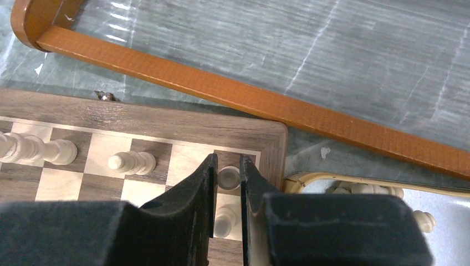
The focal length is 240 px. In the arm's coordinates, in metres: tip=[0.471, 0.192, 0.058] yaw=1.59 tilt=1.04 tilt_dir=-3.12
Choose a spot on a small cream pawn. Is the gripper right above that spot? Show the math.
Small cream pawn: pixel (129, 163)
Where the gripper would land: (231, 163)
Offset right in the image ≈ -0.058 m
Offset up in the image ≈ -0.002 m
Image right, in the arm's axes = (cos(yaw), sin(yaw)) = (cos(1.59), sin(1.59)) = (-0.019, 1.000)
Image up, in the arm's axes = (-sin(yaw), cos(yaw)) = (-1.000, -0.019)
Move = offset right × image right + offset up × image up = -0.058 × (-0.019, 1.000) + (-0.002) × (-1.000, -0.019) = (0.003, -0.058) m
Target = tip + move = (0.471, 0.192) + (0.003, -0.058) = (0.474, 0.134) m
Length of the move = √(0.003² + (-0.058)²) = 0.058 m
Lined up (within 0.02 m)? 0.058 ≥ 0.02, so no
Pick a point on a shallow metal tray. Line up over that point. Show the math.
Shallow metal tray: pixel (444, 202)
Where the gripper would land: (231, 163)
Offset right in the image ≈ 0.169 m
Offset up in the image ≈ -0.031 m
Image right, in the arm's axes = (cos(yaw), sin(yaw)) = (cos(1.59), sin(1.59)) = (-0.019, 1.000)
Image up, in the arm's axes = (-sin(yaw), cos(yaw)) = (-1.000, -0.019)
Move = offset right × image right + offset up × image up = 0.169 × (-0.019, 1.000) + (-0.031) × (-1.000, -0.019) = (0.028, 0.170) m
Target = tip + move = (0.471, 0.192) + (0.028, 0.170) = (0.499, 0.362) m
Length of the move = √(0.028² + 0.170²) = 0.172 m
Lined up before the move (within 0.02 m)? 0.172 ≥ 0.02, so no
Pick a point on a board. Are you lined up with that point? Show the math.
Board: pixel (38, 181)
Where the gripper would land: (231, 163)
Offset right in the image ≈ -0.140 m
Offset up in the image ≈ -0.013 m
Image right, in the arm's axes = (cos(yaw), sin(yaw)) = (cos(1.59), sin(1.59)) = (-0.019, 1.000)
Image up, in the arm's axes = (-sin(yaw), cos(yaw)) = (-1.000, -0.019)
Move = offset right × image right + offset up × image up = -0.140 × (-0.019, 1.000) + (-0.013) × (-1.000, -0.019) = (0.016, -0.140) m
Target = tip + move = (0.471, 0.192) + (0.016, -0.140) = (0.487, 0.052) m
Length of the move = √(0.016² + (-0.140)²) = 0.141 m
Lined up (within 0.02 m)? 0.141 ≥ 0.02, so no
